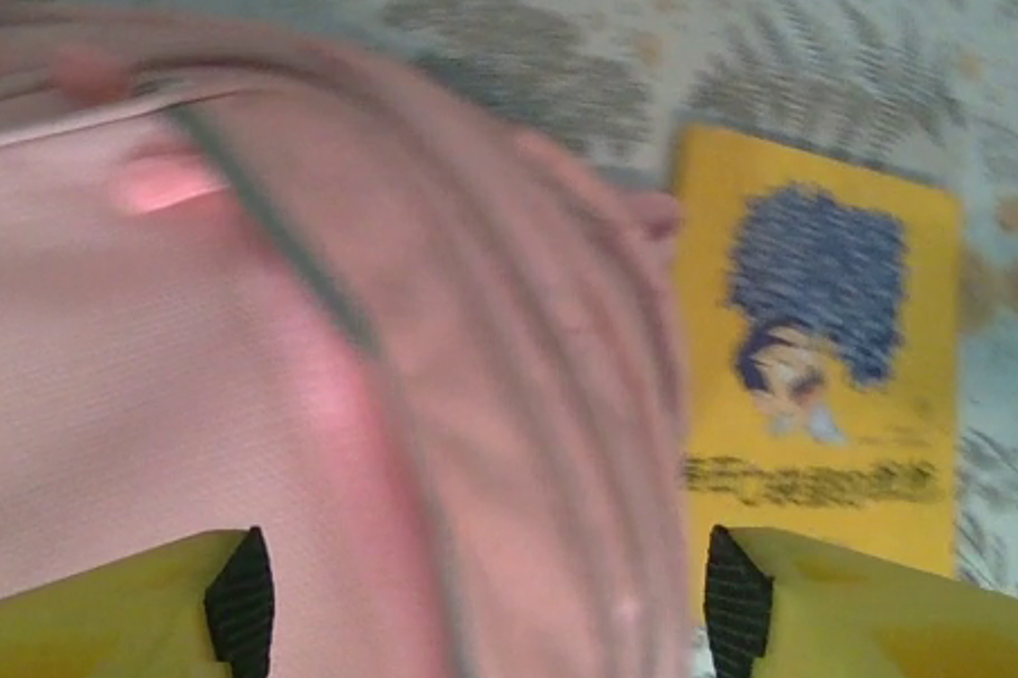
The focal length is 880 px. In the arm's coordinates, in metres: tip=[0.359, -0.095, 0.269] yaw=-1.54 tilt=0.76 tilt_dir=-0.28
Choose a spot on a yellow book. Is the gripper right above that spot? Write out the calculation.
Yellow book: at (814, 260)
Where the gripper would land: (304, 512)
Offset right in the image ≈ 0.219 m
Offset up in the image ≈ 0.103 m
Image right, in the arm's axes = (cos(yaw), sin(yaw)) = (cos(-1.54), sin(-1.54)) = (0.031, -1.000)
Image up, in the arm's axes = (-sin(yaw), cos(yaw)) = (1.000, 0.031)
Move = offset right * image right + offset up * image up = 0.219 * (0.031, -1.000) + 0.103 * (1.000, 0.031) = (0.110, -0.216) m
Target = tip + move = (0.359, -0.095) + (0.110, -0.216) = (0.469, -0.311) m
Length of the move = sqrt(0.110^2 + (-0.216)^2) = 0.242 m
Lined up (within 0.02 m)? 0.242 >= 0.02, so no
